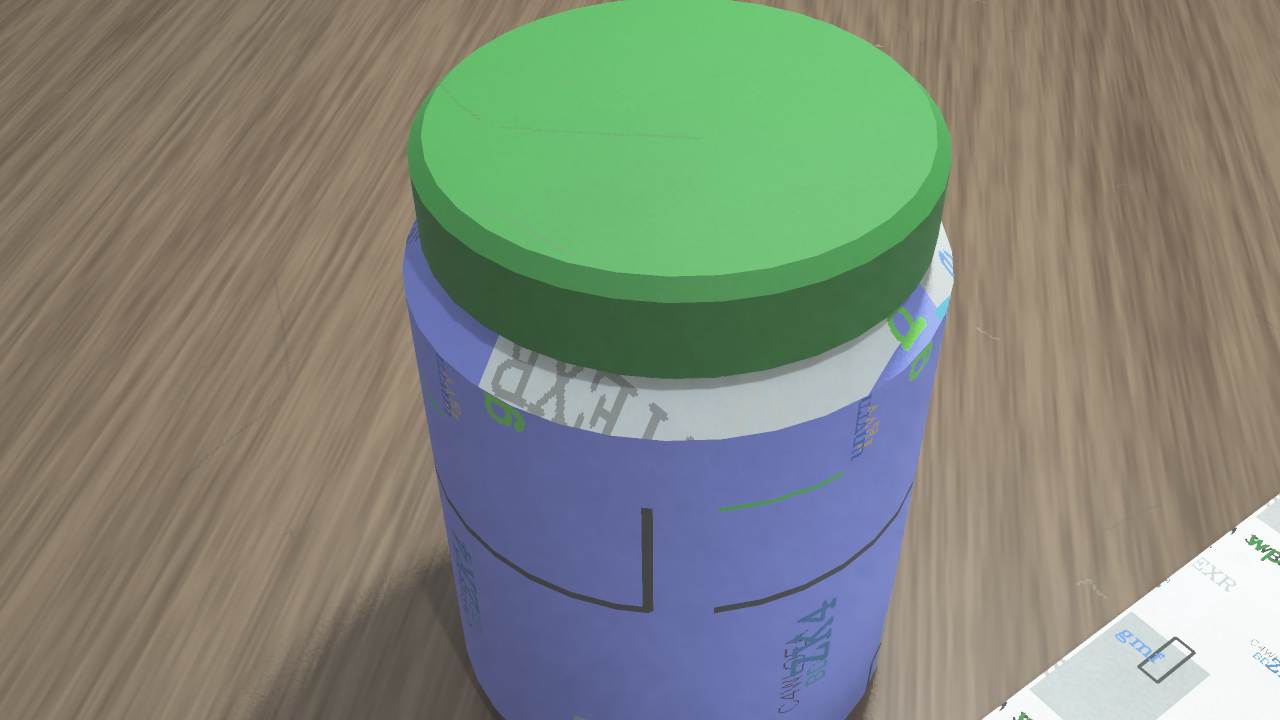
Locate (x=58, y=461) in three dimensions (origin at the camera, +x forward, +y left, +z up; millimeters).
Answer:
(260, 118, -21)

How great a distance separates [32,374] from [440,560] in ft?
0.35

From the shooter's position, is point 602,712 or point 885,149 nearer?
point 885,149

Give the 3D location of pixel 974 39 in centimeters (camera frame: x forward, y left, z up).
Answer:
(38.4, -10.0, 9.6)

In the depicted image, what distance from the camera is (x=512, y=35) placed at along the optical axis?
6.92 inches

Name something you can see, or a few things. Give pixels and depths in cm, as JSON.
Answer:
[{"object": "jar", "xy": [677, 354], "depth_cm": 14.1}]

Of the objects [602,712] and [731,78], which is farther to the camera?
[602,712]

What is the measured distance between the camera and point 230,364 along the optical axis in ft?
0.92

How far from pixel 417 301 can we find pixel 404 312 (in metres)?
0.13

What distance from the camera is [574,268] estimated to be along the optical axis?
0.14 meters

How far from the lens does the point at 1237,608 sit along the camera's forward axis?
21.8cm

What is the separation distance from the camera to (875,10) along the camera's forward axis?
0.40 meters

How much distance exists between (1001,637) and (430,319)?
0.406 ft

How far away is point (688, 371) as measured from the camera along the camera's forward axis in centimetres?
14.3

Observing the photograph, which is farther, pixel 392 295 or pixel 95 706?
pixel 392 295

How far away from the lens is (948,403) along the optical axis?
0.885 ft

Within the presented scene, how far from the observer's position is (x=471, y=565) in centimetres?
18.6

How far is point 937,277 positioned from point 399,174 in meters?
0.20
